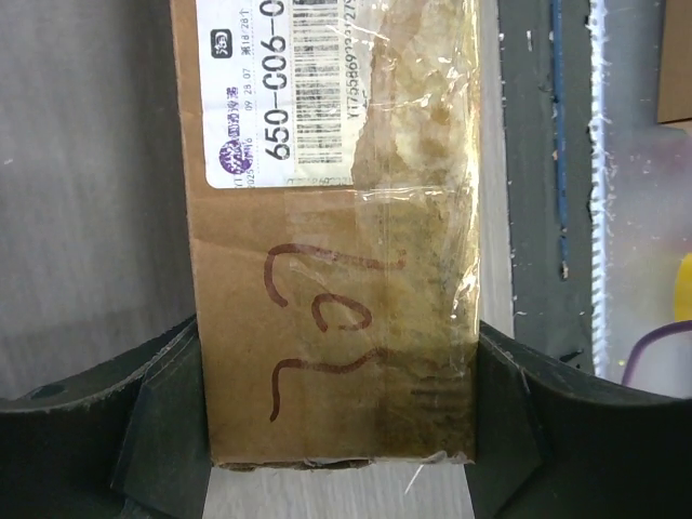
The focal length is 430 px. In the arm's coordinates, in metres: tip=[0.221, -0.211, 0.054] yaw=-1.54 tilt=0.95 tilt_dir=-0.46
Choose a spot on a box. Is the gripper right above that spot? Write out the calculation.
Box: pixel (330, 112)
Where the gripper would land: (282, 297)
Gap right in the picture ≈ -0.026 m, ignoring height (the point only appears right of the landing spot because of the viewpoint)
Gap up in the picture ≈ 0.057 m
Picture right, in the arm's axes = (cos(yaw), sin(yaw)) = (cos(-1.54), sin(-1.54)) = (0.031, -1.000)
Picture up, in the arm's axes = (-sin(yaw), cos(yaw)) = (1.000, 0.031)
Move = gap right · picture right + gap up · picture up = -0.026 · (0.031, -1.000) + 0.057 · (1.000, 0.031) = (0.056, 0.028) m
Goal = tip + move = (0.221, -0.211) + (0.056, 0.028) = (0.277, -0.183) m
Length of the move = √(0.056² + 0.028²) = 0.063 m
Lined up (within 0.02 m)? 0.063 ≥ 0.02, so no
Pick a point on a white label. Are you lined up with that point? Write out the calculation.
White label: pixel (284, 92)
Where the gripper would land: (282, 297)
Gap right in the picture ≈ -0.035 m
Gap up in the picture ≈ 0.062 m
Picture right, in the arm's axes = (cos(yaw), sin(yaw)) = (cos(-1.54), sin(-1.54)) = (0.031, -1.000)
Picture up, in the arm's axes = (-sin(yaw), cos(yaw)) = (1.000, 0.031)
Move = gap right · picture right + gap up · picture up = -0.035 · (0.031, -1.000) + 0.062 · (1.000, 0.031) = (0.061, 0.037) m
Goal = tip + move = (0.221, -0.211) + (0.061, 0.037) = (0.282, -0.174) m
Length of the move = √(0.061² + 0.037²) = 0.071 m
Lined up (within 0.02 m)? 0.071 ≥ 0.02, so no
